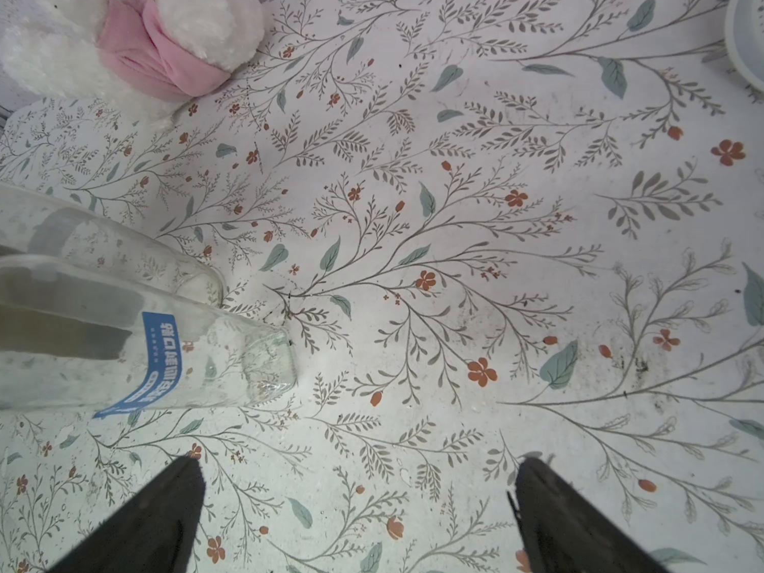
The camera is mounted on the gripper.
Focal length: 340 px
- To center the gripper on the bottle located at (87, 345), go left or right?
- left
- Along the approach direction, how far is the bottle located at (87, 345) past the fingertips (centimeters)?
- About 6.4 cm.
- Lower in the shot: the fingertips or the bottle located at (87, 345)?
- The fingertips.
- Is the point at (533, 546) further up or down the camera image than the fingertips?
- Down.
